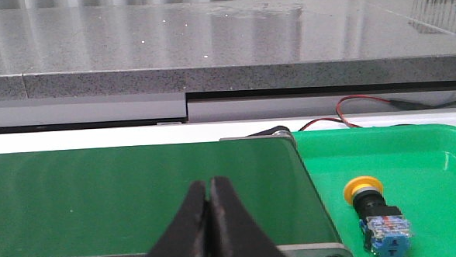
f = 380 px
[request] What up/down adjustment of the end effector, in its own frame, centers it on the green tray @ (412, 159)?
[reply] Down: 15.4 centimeters
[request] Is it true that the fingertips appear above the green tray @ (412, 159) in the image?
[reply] No
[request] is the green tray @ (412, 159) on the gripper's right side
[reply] Yes
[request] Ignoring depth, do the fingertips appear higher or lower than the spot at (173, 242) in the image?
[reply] Higher
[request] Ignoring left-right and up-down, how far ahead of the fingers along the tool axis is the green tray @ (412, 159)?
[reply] 31.5 centimeters
